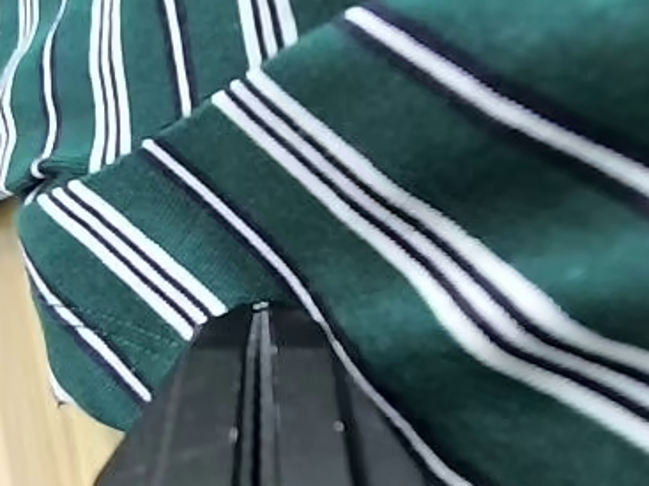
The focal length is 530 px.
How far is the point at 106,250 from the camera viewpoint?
0.105 meters

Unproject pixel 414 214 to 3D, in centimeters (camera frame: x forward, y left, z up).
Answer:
(8.1, -1.3, 0.4)

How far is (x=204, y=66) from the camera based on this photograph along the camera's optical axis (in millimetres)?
103

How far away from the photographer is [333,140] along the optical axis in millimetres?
83

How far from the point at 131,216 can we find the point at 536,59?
0.239 ft

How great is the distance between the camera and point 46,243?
109mm

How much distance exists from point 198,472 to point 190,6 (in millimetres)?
84

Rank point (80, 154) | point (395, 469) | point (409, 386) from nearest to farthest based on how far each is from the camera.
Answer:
1. point (395, 469)
2. point (409, 386)
3. point (80, 154)

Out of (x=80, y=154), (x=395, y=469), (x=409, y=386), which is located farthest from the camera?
(x=80, y=154)

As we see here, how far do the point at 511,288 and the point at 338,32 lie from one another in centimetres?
4.1

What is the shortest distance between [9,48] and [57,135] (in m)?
0.044

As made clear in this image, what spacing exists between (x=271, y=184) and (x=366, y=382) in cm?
3.5

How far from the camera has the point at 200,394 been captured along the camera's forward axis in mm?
66

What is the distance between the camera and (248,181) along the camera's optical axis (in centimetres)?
8.9

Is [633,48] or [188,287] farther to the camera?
[188,287]

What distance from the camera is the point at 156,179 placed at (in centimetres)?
9.7

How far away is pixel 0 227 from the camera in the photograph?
0.156 m

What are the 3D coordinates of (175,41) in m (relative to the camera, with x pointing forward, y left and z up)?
(0.105, 0.030, 0.040)

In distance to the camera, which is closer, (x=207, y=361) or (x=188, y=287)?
(x=207, y=361)

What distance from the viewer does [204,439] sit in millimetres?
60

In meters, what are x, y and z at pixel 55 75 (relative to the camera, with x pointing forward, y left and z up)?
(0.133, 0.070, 0.044)

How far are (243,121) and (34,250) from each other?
0.197ft
